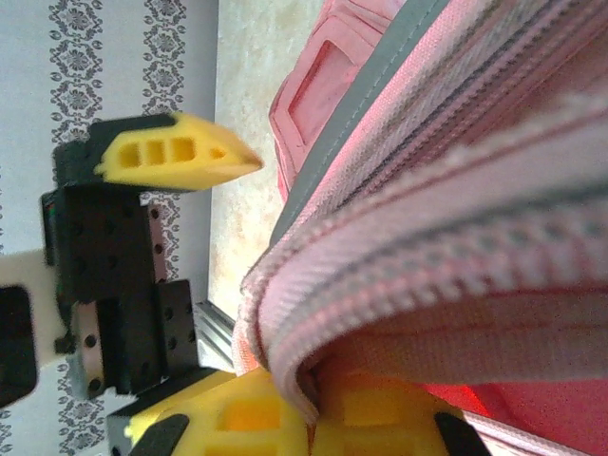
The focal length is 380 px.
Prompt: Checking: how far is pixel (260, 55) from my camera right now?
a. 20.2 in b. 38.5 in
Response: a

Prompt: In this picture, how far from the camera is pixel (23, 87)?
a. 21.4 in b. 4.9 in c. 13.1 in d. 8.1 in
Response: a

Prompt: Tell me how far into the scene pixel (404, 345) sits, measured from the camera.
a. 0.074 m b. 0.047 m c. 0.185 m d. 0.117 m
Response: a

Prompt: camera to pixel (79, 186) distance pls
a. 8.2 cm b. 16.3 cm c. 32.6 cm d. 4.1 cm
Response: b

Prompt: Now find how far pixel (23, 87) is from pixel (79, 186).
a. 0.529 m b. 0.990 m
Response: a

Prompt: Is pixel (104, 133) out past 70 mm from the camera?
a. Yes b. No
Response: a

